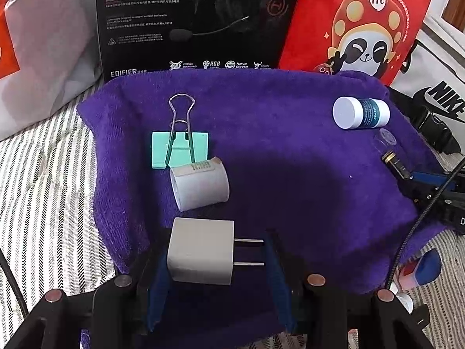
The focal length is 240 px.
1. Which horizontal direction does the white plug adapter take toward the red panda bag at (367,3) in this image, right or left?
A) right
B) left
A)
2. Direction check: does moving the red panda bag at (367,3) to the green binder clip mean going left or right in the image?
A) left
B) right
A)
3. Toward which side of the frame must the purple towel at (301,156) be moved to get to the white tape roll? Select left or right.
A) left
B) right
A)
4. Does the white plug adapter have to move farther from or closer to the camera to get to the green binder clip?
A) closer
B) farther
B)
5. Judging by the image, which way, down or up, should the purple towel at (301,156) go to reach the red panda bag at (367,3)?
A) down
B) up
B)
6. Imagine the robot picked up the purple towel at (301,156) and placed it at the white plug adapter. Would it have moved the object closer to the camera or farther from the camera?
A) closer
B) farther
A)
7. The white tape roll remains still. In the picture, must the white plug adapter travel down or up to get to it?
A) down
B) up
B)
8. Seen from the camera, does the white plug adapter have to move closer or farther to get over to the red panda bag at (367,3)?
A) closer
B) farther
B)
